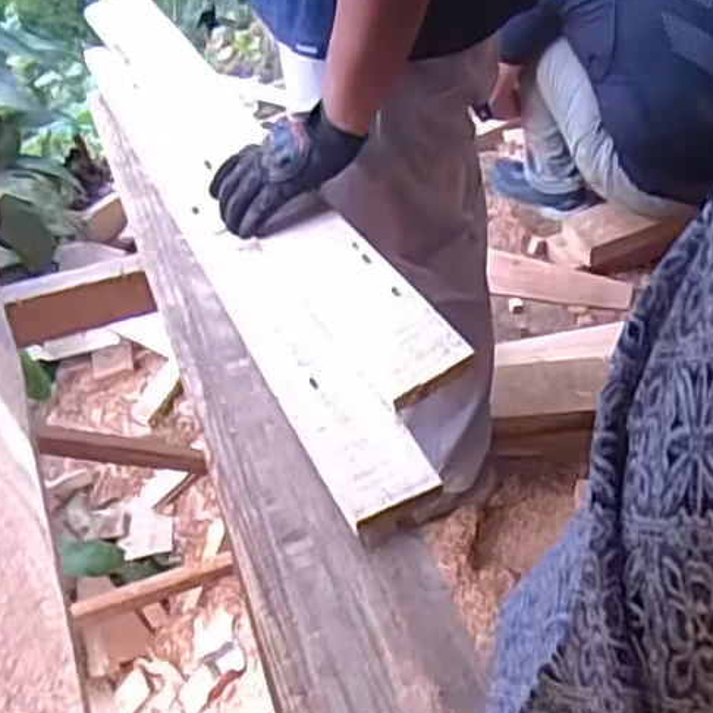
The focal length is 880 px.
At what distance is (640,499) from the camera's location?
0.664ft

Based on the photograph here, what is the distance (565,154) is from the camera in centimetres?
201.5

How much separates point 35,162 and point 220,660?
4.621 feet

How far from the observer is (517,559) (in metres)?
1.48

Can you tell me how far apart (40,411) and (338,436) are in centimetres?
130.4

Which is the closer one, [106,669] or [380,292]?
[380,292]

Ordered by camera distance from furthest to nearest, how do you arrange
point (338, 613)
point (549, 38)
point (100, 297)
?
point (549, 38) > point (100, 297) > point (338, 613)

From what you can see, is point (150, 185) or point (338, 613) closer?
point (338, 613)

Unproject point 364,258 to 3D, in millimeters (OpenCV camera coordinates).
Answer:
(8, -101, 916)

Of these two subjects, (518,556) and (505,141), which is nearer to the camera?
(518,556)

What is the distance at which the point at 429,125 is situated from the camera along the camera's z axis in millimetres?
1003

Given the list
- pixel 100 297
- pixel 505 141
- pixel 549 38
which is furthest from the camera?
pixel 505 141

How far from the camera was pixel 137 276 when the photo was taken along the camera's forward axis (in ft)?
3.62

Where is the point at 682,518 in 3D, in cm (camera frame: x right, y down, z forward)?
(7.0, 3.5, 18.7)

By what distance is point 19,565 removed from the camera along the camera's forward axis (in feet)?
2.55

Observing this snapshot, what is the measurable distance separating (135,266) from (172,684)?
0.85 m

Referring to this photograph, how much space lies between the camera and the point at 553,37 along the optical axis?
179.5 centimetres

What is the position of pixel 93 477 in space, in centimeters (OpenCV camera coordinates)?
(-52.7, 24.3, 177.2)

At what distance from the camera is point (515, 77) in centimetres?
192.1

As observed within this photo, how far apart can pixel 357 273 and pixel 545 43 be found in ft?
3.65

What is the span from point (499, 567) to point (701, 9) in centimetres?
112.7

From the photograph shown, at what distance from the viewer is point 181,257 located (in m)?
1.04

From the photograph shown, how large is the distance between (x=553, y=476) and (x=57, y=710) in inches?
41.54
